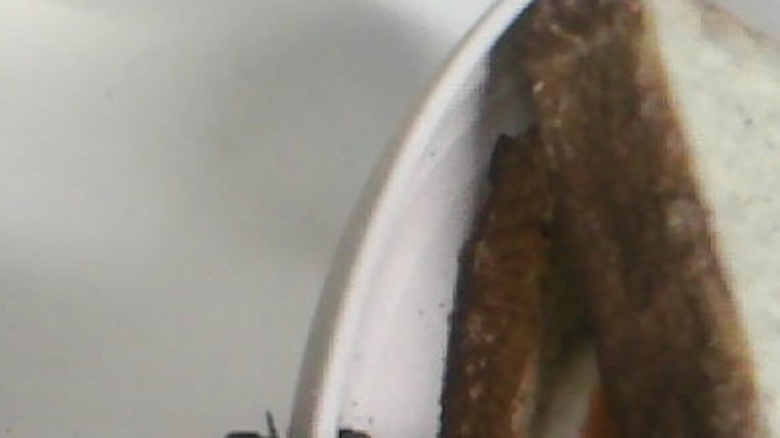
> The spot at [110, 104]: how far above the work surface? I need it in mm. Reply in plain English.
Its height is 0 millimetres.
